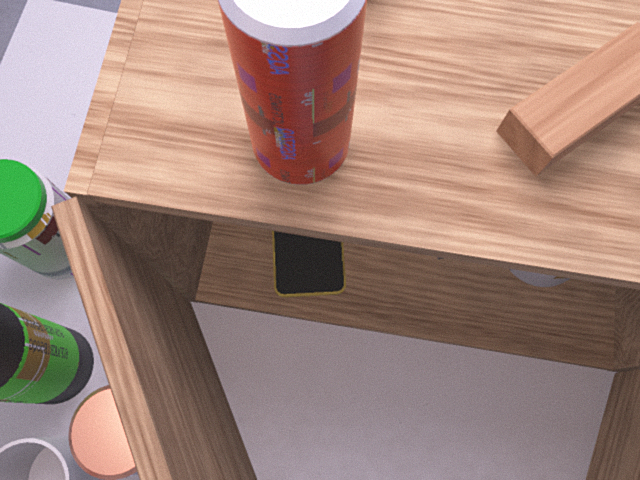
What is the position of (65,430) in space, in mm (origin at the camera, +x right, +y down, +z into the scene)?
(-247, 185, 590)

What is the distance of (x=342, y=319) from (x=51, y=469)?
0.311 meters

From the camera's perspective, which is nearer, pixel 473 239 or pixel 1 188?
pixel 473 239

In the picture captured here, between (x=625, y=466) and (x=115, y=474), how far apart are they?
1.381 feet

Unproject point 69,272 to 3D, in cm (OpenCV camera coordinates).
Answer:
(-25.2, 3.3, 61.3)

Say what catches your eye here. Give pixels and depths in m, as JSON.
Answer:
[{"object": "block", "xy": [575, 103], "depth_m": 0.312}]

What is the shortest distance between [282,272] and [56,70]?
361 mm

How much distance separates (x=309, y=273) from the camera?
0.614 m

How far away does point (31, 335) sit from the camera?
0.479 m

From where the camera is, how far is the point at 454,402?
23.61 inches

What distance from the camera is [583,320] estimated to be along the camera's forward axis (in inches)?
24.04

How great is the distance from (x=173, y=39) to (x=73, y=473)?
0.365 meters

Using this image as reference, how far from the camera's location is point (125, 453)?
481 millimetres

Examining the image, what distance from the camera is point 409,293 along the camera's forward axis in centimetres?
61.7

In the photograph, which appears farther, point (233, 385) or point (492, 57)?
point (233, 385)

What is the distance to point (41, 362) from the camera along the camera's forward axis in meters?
0.494

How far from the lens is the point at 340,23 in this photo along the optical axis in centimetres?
20.3
